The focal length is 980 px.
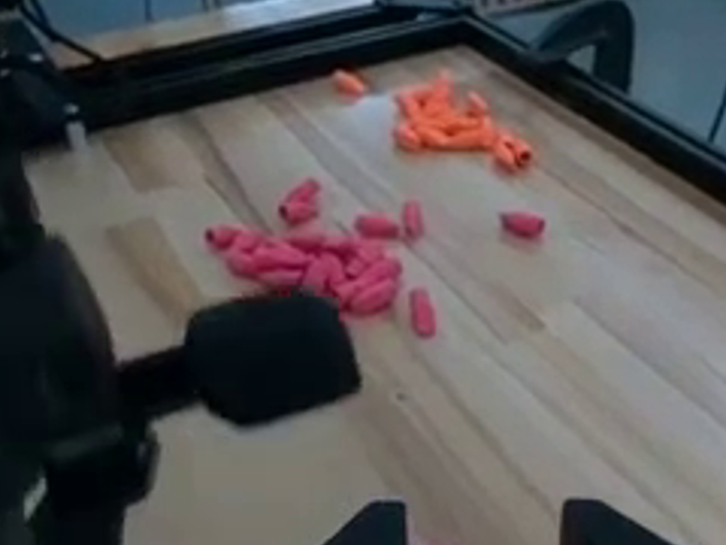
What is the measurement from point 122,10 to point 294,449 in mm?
2771

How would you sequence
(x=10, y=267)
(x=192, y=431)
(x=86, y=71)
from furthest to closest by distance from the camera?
(x=86, y=71), (x=192, y=431), (x=10, y=267)

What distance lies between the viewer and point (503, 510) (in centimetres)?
38.0

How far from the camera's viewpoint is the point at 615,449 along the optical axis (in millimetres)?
405

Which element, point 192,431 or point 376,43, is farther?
point 376,43

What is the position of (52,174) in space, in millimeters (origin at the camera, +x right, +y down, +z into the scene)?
(-197, -61, 640)

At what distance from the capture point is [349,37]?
2.523 ft

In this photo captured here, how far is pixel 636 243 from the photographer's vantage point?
1.766ft

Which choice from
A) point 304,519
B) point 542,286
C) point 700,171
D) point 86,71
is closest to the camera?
point 304,519

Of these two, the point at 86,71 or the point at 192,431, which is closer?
the point at 192,431

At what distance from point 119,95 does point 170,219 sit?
159mm

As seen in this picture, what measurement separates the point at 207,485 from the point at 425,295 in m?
0.155

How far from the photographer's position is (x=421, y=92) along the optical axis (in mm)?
701

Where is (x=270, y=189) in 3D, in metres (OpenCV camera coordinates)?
(-0.056, -0.049, 0.608)

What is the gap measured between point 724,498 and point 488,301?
162 millimetres

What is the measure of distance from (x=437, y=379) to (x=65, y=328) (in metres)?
0.260

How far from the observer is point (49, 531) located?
0.241 meters

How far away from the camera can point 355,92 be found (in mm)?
720

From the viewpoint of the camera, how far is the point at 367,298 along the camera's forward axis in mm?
492

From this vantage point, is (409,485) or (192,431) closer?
(409,485)

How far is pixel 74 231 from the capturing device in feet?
1.892

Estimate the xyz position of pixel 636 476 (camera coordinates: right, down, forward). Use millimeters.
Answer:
(111, 83, 390)

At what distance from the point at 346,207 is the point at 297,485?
0.226 meters
